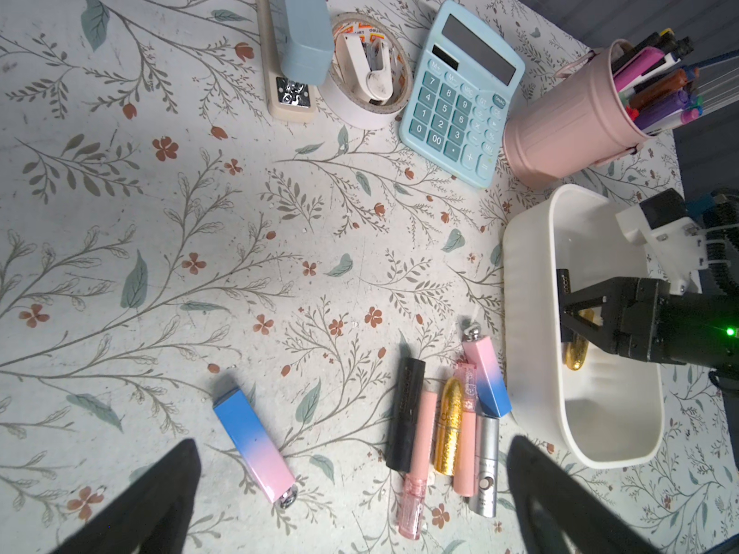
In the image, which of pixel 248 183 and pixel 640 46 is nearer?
pixel 248 183

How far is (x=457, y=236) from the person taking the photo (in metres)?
0.33

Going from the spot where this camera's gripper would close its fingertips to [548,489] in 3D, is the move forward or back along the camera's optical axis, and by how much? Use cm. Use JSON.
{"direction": "back", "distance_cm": 1.7}

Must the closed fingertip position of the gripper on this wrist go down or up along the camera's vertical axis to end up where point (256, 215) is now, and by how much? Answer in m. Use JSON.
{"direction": "up", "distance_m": 0.095}

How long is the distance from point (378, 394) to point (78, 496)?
196mm

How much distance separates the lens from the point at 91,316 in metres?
0.18

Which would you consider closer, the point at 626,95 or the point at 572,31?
the point at 626,95

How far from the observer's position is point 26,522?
0.15m

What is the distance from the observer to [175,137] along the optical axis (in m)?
0.21

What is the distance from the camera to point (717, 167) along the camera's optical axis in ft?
2.02

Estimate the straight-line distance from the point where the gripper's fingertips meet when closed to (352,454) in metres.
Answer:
0.17

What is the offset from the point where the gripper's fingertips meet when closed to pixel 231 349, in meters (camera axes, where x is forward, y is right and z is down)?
(0.115, -0.091, -0.003)

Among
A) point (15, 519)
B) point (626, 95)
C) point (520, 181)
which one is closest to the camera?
point (15, 519)

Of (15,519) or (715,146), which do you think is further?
(715,146)

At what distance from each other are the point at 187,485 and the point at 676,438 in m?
0.63

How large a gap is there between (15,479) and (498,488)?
1.169 ft

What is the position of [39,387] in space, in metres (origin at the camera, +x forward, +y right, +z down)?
(0.161, -0.185, 0.058)

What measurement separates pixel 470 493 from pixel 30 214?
365 mm

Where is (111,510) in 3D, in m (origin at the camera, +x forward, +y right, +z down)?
(0.064, -0.056, 0.047)

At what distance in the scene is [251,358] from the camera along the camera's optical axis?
0.709 ft

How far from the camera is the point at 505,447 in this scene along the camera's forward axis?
317 millimetres

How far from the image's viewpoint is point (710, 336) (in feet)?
0.83

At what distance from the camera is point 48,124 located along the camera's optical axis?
0.590 feet

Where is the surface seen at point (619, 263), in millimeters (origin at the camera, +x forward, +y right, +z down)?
(382, 290, -14)

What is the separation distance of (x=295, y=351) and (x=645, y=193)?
24.30 inches

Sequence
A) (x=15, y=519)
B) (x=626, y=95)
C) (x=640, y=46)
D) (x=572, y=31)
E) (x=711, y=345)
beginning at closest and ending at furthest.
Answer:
(x=15, y=519)
(x=711, y=345)
(x=640, y=46)
(x=626, y=95)
(x=572, y=31)

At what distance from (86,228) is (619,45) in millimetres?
454
